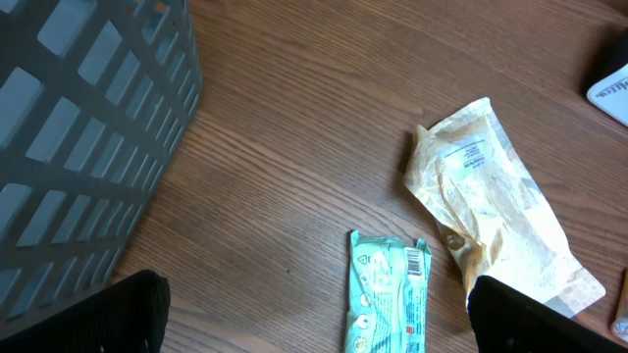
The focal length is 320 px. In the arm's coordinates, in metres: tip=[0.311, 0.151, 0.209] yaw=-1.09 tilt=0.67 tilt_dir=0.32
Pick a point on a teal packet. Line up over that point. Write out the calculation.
Teal packet: at (389, 271)
Where the gripper would land: (286, 257)
Gap right in the picture ≈ 0.093 m
Gap up in the picture ≈ -0.011 m
Picture right, in the arm's axes = (cos(yaw), sin(yaw)) = (cos(-1.09), sin(-1.09)) = (0.462, -0.887)
Picture up, in the arm's axes = (-sin(yaw), cos(yaw)) = (0.887, 0.462)
Move = gap right × picture right + gap up × picture up = 0.093 × (0.462, -0.887) + (-0.011) × (0.887, 0.462) = (0.033, -0.088) m
New position = tip + move = (0.311, 0.151) + (0.033, -0.088) = (0.344, 0.063) m
Distance to move = √(0.033² + (-0.088)²) = 0.094 m
Lined up before moving (within 0.02 m)? 0.094 ≥ 0.02, so no
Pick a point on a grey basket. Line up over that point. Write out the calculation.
Grey basket: at (101, 78)
Where the gripper would land: (286, 257)
Gap right in the picture ≈ -0.091 m
Gap up in the picture ≈ 0.085 m
Picture right, in the arm's axes = (cos(yaw), sin(yaw)) = (cos(-1.09), sin(-1.09)) = (0.462, -0.887)
Picture up, in the arm's axes = (-sin(yaw), cos(yaw)) = (0.887, 0.462)
Move = gap right × picture right + gap up × picture up = -0.091 × (0.462, -0.887) + 0.085 × (0.887, 0.462) = (0.033, 0.120) m
New position = tip + move = (0.311, 0.151) + (0.033, 0.120) = (0.344, 0.271) m
Distance to move = √(0.033² + 0.120²) = 0.124 m
Lined up before moving (within 0.02 m)? 0.124 ≥ 0.02, so no
